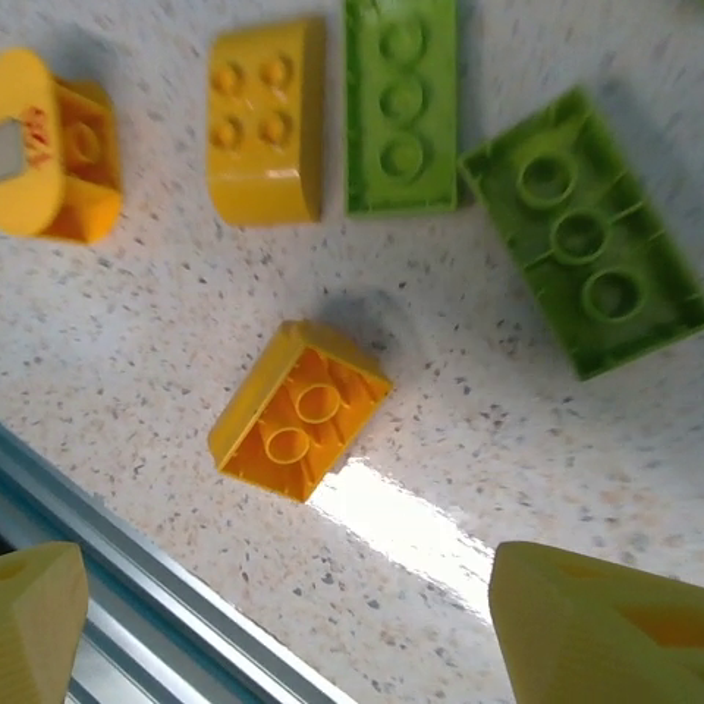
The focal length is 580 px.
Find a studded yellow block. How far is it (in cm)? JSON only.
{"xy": [267, 69], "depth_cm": 16.7}
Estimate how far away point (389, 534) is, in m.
0.183
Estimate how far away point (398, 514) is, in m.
0.181
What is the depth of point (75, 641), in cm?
9.0
